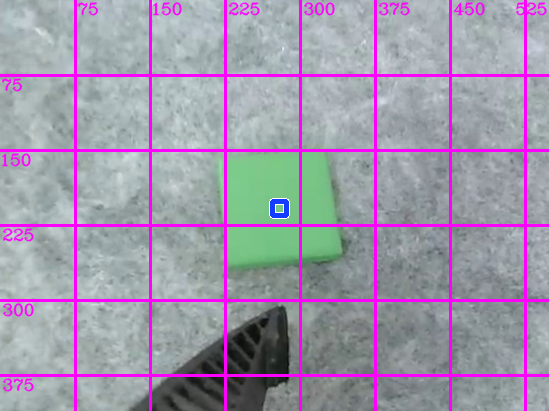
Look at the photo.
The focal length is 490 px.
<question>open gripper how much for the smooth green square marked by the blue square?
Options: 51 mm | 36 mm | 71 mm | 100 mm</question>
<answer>36 mm</answer>
